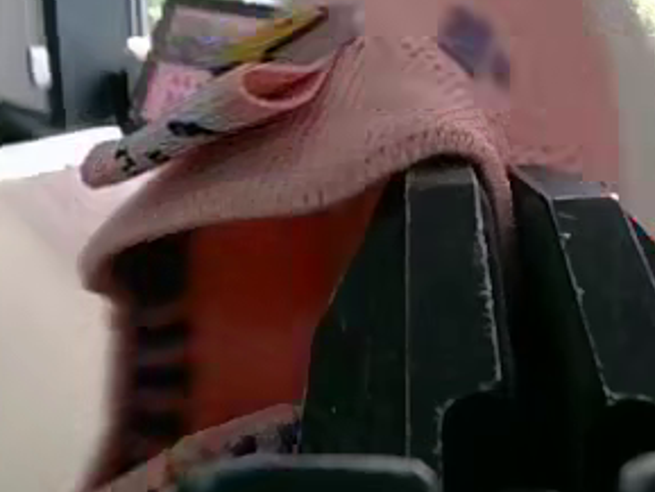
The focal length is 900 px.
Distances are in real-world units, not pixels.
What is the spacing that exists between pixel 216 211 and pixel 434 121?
1.21 inches

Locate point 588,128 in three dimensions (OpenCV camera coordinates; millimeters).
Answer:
(41, -19, 138)

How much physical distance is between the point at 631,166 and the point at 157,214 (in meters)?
0.07

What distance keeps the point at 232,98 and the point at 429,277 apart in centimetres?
5.9

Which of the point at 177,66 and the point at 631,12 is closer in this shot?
the point at 631,12

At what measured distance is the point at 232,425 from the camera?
0.12 m

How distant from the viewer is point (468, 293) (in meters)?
0.07

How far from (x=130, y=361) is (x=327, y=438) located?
2.63 inches

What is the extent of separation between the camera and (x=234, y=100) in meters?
0.12

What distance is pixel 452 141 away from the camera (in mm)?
96

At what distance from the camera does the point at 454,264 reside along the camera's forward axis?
73mm

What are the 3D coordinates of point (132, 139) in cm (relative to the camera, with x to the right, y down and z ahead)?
(-2.8, -1.6, 13.4)

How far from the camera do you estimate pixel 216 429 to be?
123 mm

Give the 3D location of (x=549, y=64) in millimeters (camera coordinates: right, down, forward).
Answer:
(36, -29, 140)

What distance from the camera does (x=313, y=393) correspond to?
0.07 m

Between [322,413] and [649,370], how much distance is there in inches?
0.99

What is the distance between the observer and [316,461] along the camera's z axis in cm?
6.6

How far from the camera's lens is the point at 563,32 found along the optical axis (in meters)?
0.14

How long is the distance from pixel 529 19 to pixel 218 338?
70 millimetres
